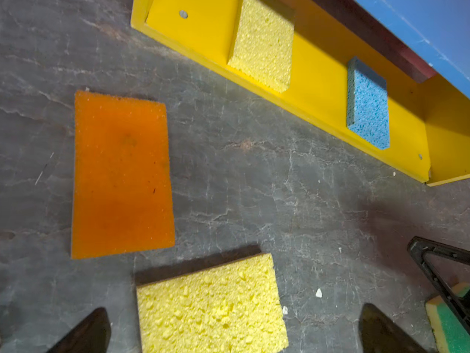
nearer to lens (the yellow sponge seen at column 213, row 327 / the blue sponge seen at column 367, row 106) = yellow sponge
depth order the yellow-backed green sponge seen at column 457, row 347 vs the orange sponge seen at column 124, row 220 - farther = yellow-backed green sponge
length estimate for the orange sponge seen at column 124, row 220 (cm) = 11.3
